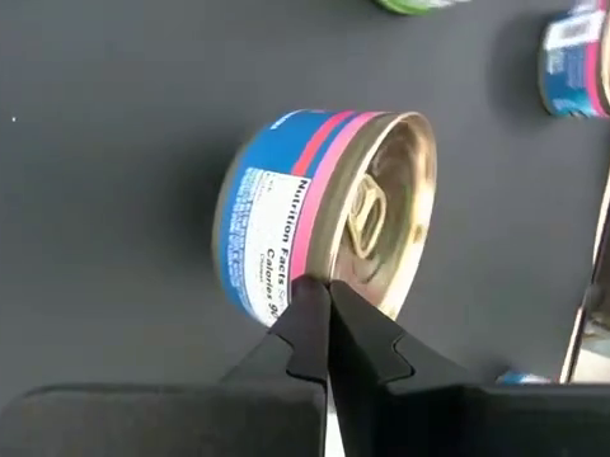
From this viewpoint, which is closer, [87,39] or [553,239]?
[87,39]

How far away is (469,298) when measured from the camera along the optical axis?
0.971 ft

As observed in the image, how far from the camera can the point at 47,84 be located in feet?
0.454

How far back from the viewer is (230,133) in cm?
17.9

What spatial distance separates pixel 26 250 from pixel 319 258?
107 mm

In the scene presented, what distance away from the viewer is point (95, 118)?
14.8cm

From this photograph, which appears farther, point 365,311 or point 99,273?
point 99,273

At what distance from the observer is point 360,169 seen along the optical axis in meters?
0.113

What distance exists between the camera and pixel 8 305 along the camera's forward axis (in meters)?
0.140

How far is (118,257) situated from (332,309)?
0.350ft

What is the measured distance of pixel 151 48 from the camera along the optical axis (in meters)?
0.156

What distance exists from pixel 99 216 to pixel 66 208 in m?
0.012

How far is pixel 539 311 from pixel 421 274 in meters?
0.163

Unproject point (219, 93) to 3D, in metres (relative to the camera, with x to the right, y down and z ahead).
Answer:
(-0.037, -0.057, 0.174)

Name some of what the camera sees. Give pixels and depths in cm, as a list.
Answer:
- pink-and-blue salmon tin (323,217): 11.3 cm

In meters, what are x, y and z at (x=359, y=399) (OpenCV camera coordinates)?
(0.010, 0.031, 0.075)

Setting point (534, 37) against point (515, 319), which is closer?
point (534, 37)

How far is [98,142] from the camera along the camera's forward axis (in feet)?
0.492
